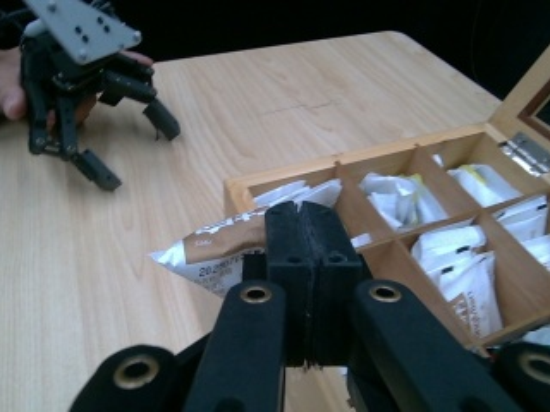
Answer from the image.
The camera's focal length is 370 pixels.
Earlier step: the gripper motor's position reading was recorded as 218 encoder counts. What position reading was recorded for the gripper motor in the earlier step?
The recorded position reading was 218 encoder counts.
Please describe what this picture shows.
A black gripper is positioned over a light wooden table beside a compartmented wooden box of small packets, with a black robotic hand at the upper left.
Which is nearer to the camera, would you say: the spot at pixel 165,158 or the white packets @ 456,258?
the white packets @ 456,258
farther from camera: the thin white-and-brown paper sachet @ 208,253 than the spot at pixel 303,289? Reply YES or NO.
YES
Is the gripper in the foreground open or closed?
The gripper is closed.
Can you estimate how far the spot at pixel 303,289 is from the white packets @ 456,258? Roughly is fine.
0.18 m
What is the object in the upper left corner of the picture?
A black robotic hand
